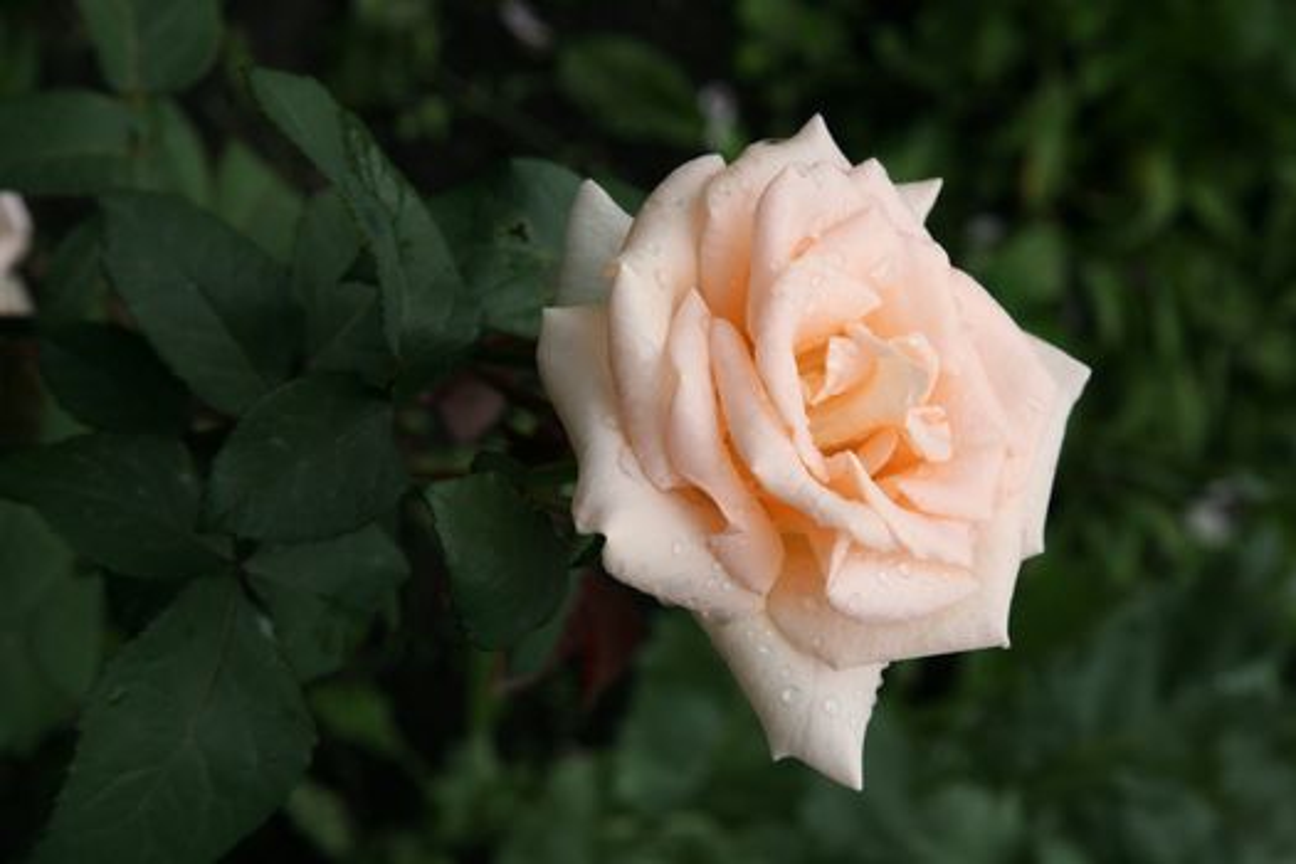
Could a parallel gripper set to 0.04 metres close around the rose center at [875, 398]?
Yes.
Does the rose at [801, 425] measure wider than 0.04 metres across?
Yes.
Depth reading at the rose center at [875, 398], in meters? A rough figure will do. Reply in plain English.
The z-distance from the camera to the rose center at [875, 398] is 0.37 metres.
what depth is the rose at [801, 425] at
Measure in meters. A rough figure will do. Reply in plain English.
From the lens, the rose at [801, 425] is about 0.36 metres away.
